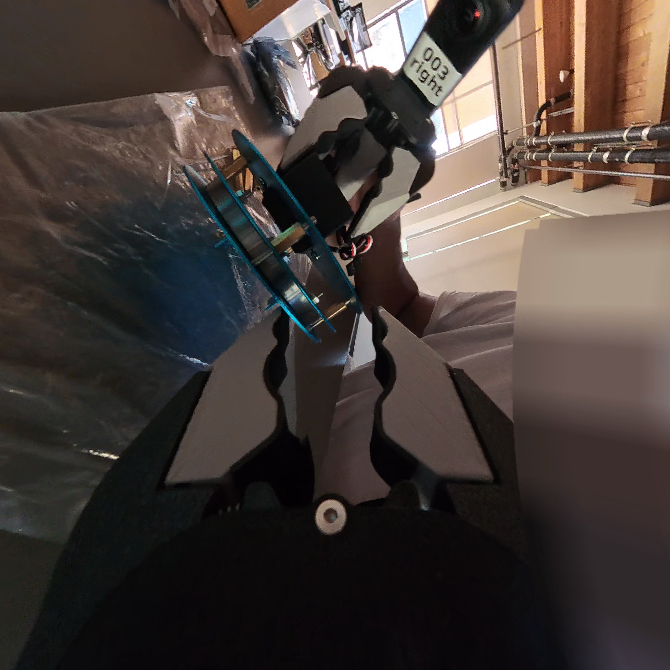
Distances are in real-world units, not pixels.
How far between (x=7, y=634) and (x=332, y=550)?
3.90 inches

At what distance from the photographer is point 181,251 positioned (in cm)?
16.0

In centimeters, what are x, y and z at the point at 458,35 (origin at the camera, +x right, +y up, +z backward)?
(8.2, 19.9, -18.6)

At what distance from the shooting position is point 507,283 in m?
2.945

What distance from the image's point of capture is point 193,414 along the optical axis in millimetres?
76

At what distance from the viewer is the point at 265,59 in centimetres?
31.4

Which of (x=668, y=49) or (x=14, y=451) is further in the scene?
(x=668, y=49)

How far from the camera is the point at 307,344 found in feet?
0.925

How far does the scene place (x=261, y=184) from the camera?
0.145 m

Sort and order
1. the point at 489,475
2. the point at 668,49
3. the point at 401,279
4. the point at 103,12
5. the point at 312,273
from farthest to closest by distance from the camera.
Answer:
1. the point at 668,49
2. the point at 401,279
3. the point at 312,273
4. the point at 103,12
5. the point at 489,475

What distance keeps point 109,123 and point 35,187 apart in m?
0.060

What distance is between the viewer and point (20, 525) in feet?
0.264

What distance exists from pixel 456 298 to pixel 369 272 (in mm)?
132

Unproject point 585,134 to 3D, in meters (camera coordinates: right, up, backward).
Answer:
(2.829, 2.262, -3.172)

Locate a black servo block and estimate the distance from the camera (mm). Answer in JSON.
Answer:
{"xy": [312, 195], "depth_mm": 156}

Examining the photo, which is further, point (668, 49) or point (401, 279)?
point (668, 49)

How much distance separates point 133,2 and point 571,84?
6044 mm

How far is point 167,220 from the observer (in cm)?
15.6
